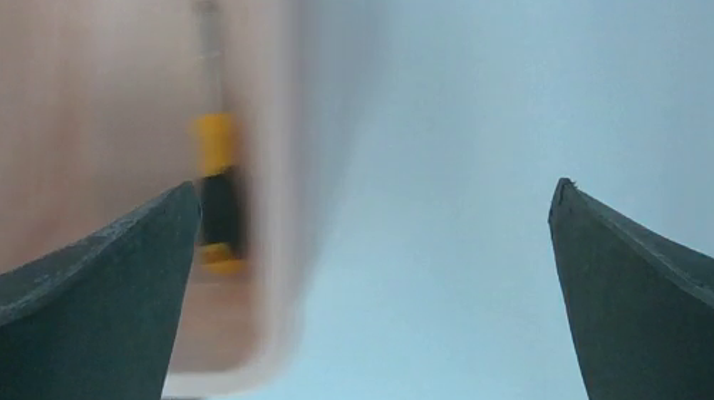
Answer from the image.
(1) At which pixel can you see the bin, and how far away, in cm?
Solution: [56, 73], 42.8 cm
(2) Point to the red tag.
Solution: Can't see any red tag.
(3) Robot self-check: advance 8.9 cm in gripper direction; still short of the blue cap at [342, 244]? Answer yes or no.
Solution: Not visible.
(4) If the hand keeps moving straight where it points, how far until the fingertips are level with the screwdriver?
Solution: 15.3 cm.
